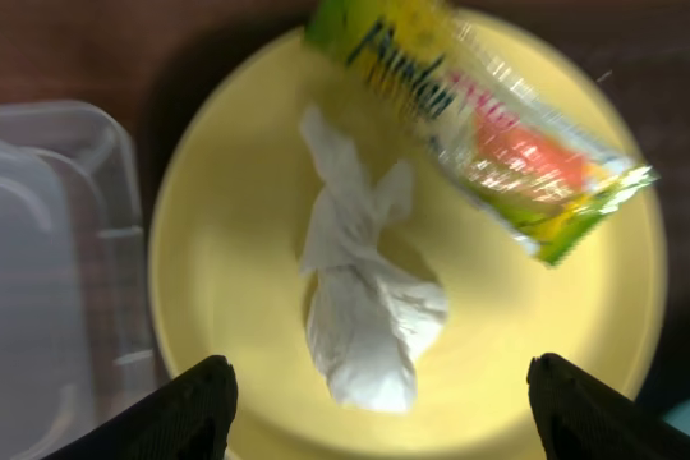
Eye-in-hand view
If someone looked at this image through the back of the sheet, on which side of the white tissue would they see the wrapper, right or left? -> left
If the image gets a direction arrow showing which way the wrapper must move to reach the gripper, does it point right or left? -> left
